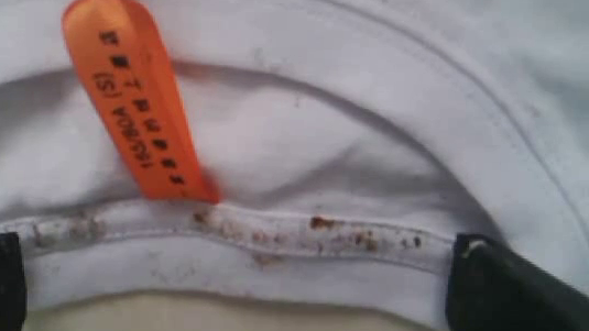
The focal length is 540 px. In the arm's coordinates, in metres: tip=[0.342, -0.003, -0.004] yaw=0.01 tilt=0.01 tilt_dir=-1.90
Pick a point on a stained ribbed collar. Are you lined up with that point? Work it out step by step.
Stained ribbed collar: pixel (248, 241)
Spot straight below the gripper: (241, 246)
Error right in the image ~ 0.001 m
Error up in the image ~ 0.002 m
Image right, in the arm's axes = (cos(yaw), sin(yaw)) = (cos(0.01), sin(0.01)) = (1.000, 0.010)
Image up, in the arm's axes = (-sin(yaw), cos(yaw)) = (-0.010, 1.000)
Move = error right * image right + error up * image up = 0.001 * (1.000, 0.010) + 0.002 * (-0.010, 1.000) = (0.001, 0.002) m
Goal = tip + move = (0.342, -0.003) + (0.001, 0.002) = (0.343, -0.001) m
Length of the move = sqrt(0.001**2 + 0.002**2) = 0.002 m
Lined up (within 0.02 m)? 0.002 < 0.02, so yes
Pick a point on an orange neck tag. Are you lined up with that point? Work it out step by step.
Orange neck tag: pixel (132, 99)
Spot straight below the gripper: (241, 246)
Error right in the image ~ -0.023 m
Error up in the image ~ 0.040 m
Image right, in the arm's axes = (cos(yaw), sin(yaw)) = (cos(0.01), sin(0.01)) = (1.000, 0.010)
Image up, in the arm's axes = (-sin(yaw), cos(yaw)) = (-0.010, 1.000)
Move = error right * image right + error up * image up = -0.023 * (1.000, 0.010) + 0.040 * (-0.010, 1.000) = (-0.023, 0.040) m
Goal = tip + move = (0.342, -0.003) + (-0.023, 0.040) = (0.319, 0.037) m
Length of the move = sqrt((-0.023)**2 + 0.040**2) = 0.046 m
Lined up (within 0.02 m)? 0.046 >= 0.02, so no
